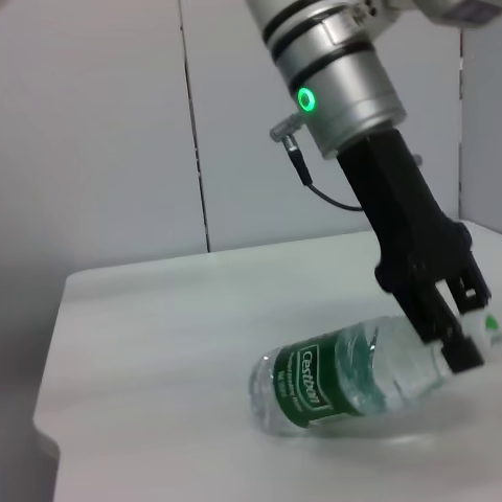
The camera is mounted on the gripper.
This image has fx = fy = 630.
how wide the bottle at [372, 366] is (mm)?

56 millimeters

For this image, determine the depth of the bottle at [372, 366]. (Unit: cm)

38.8 centimeters

